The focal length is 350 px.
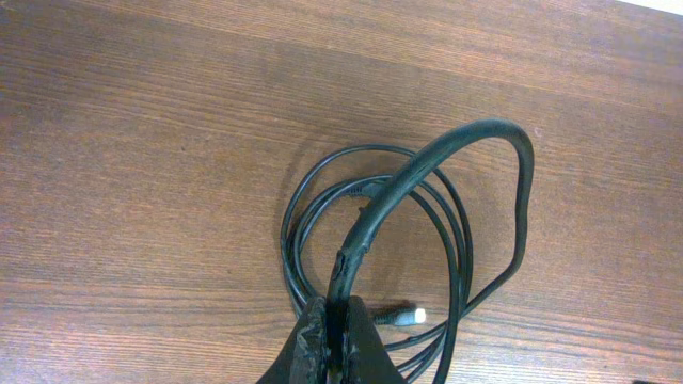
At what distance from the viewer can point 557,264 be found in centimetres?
34.5

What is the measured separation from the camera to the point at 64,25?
0.312m

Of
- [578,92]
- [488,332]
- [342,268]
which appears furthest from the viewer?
[578,92]

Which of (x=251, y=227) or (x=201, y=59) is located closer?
(x=251, y=227)

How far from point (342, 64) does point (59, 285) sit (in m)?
0.311

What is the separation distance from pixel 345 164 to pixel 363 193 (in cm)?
3.3

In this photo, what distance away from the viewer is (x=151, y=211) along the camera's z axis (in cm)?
29.2

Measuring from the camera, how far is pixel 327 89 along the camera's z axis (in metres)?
0.342

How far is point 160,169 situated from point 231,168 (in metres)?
0.059

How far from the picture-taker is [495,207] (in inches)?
13.65

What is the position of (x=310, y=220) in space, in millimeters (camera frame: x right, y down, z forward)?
(-29, 24, 309)

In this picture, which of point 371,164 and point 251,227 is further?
point 371,164

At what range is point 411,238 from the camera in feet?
1.067

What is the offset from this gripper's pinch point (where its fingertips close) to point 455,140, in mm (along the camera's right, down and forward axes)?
(36, -50, 11)

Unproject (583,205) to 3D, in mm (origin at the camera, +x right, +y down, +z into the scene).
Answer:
(255, 13, 364)

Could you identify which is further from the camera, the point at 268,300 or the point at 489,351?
the point at 489,351

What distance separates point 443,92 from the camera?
0.363m

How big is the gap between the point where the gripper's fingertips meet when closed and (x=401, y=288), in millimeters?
232

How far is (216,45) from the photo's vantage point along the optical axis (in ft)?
1.088

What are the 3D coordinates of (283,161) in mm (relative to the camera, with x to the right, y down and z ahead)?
(-55, -29, 320)

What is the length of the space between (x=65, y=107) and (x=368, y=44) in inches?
11.27

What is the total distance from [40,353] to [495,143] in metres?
0.437

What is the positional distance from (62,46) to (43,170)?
0.377 ft

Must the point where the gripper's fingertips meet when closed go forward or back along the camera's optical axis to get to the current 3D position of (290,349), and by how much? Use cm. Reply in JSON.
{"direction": "back", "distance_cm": 3.0}

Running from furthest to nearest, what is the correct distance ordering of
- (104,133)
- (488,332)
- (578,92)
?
(578,92) > (488,332) > (104,133)

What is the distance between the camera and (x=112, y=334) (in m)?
0.268

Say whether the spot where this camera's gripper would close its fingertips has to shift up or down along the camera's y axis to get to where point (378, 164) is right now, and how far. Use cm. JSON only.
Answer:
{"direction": "up", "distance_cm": 6.1}
